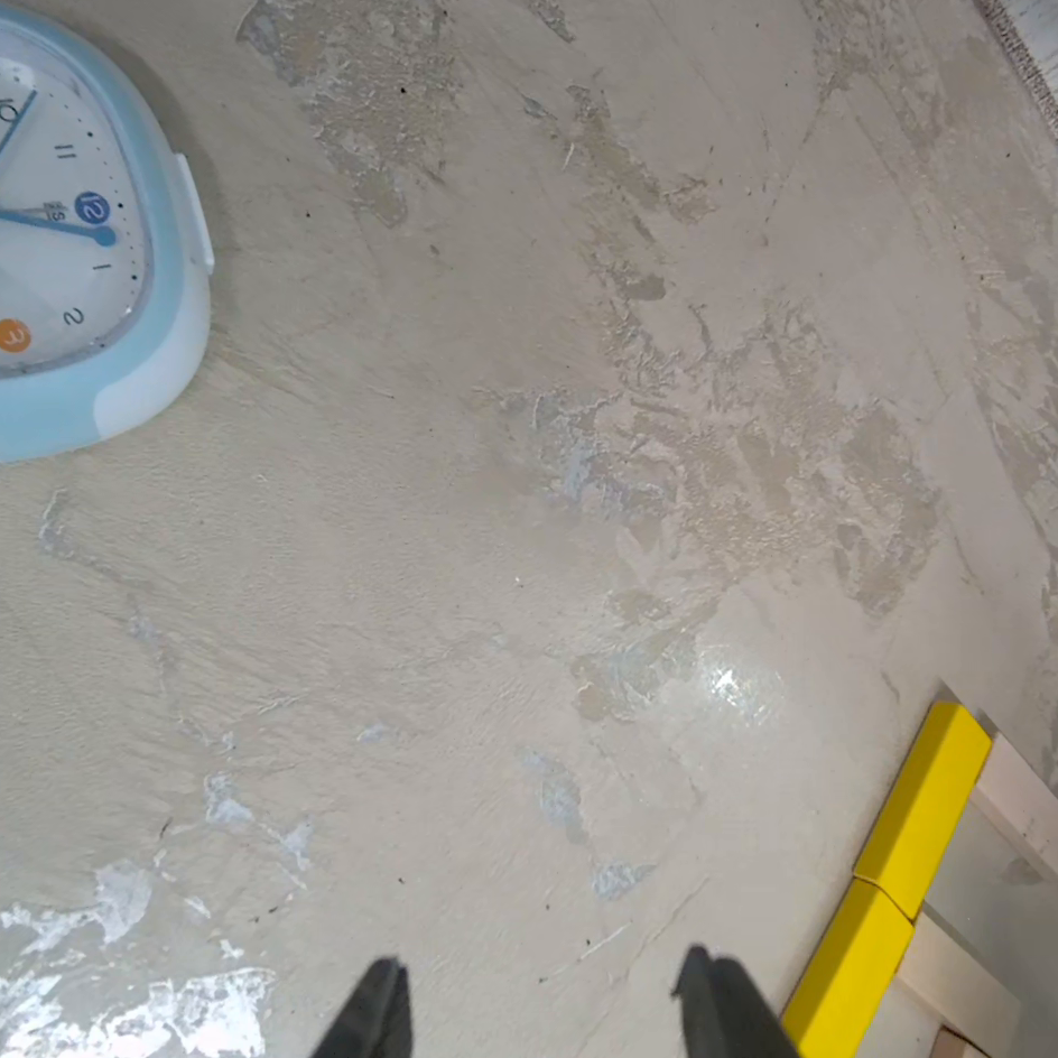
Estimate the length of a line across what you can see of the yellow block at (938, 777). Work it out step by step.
True span ≈ 9.0 cm
Edges: (884, 893), (969, 713)
Span in pixels = √((969 - 884)² + (893 - 713)²) = 199 px
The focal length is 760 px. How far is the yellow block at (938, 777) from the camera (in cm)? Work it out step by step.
Distance = focal length × true span / span in pixels = 760 × 9.0 / 199 = 34.4 cm
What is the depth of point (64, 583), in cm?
21.3
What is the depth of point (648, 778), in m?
0.296
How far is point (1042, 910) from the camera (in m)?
0.404
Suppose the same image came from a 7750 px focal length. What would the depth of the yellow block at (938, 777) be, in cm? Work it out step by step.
Distance = focal length × true span / span in pixels = 7750 × 9.0 / 199 = 350.5 cm
